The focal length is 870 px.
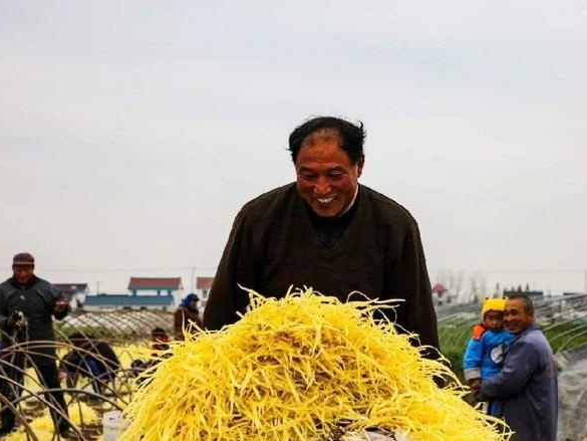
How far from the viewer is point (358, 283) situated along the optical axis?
2.56m

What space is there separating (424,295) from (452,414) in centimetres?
75

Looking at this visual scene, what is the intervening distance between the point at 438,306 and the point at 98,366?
22.2m

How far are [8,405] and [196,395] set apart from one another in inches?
95.2

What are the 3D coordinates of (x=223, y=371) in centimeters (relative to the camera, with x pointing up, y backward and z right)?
(-33, -191, -15)

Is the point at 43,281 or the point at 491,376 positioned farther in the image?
the point at 43,281

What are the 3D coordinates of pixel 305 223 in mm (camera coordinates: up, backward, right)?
(-9, -2610, 36)

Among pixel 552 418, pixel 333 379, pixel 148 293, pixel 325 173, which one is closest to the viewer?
pixel 333 379

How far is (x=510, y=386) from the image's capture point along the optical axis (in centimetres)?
547

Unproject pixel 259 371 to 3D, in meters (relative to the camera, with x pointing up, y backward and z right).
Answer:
(-0.33, -1.90, -0.08)

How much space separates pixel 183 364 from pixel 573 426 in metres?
7.28

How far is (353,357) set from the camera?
198 cm

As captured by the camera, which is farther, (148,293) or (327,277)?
(148,293)

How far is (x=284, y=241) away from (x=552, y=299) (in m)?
16.0

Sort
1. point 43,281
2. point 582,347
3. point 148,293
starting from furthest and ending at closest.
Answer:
point 148,293
point 582,347
point 43,281

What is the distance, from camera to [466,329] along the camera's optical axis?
17.8 meters

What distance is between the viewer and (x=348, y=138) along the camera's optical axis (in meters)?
2.45

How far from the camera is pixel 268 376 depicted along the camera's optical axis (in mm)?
1897

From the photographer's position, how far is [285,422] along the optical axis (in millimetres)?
1826

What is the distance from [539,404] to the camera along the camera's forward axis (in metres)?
5.51

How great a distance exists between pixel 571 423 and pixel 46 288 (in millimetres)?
5322

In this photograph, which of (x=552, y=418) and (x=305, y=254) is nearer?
(x=305, y=254)

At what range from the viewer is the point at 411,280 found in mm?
2662
